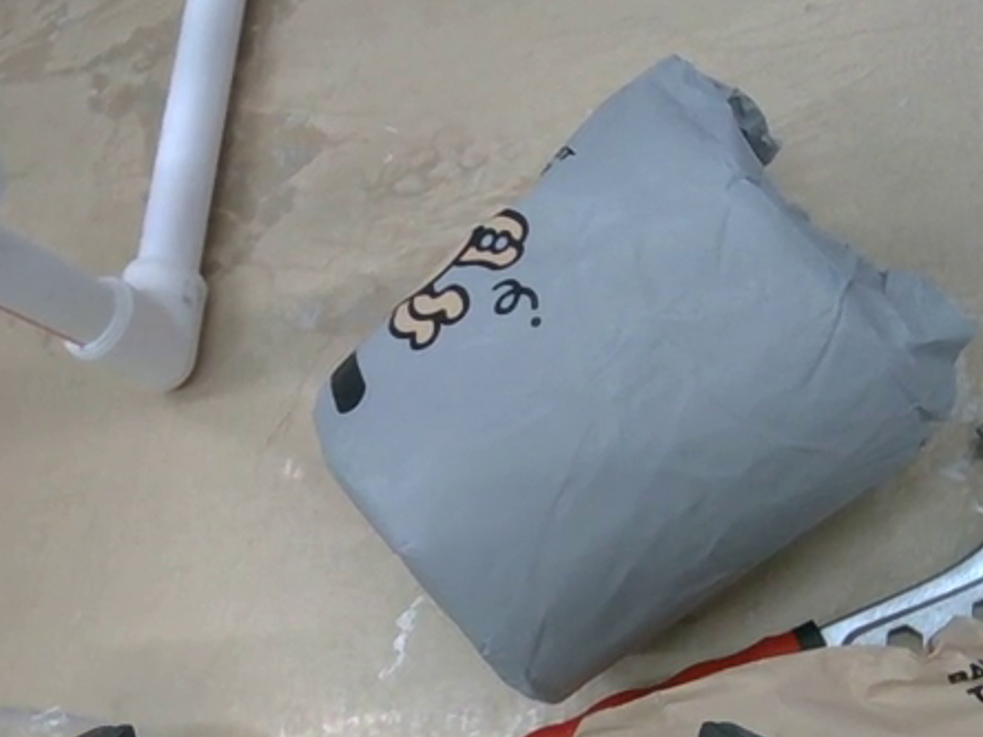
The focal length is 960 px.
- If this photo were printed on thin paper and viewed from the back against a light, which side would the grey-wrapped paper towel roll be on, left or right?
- left
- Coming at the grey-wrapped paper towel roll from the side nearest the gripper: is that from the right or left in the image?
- left
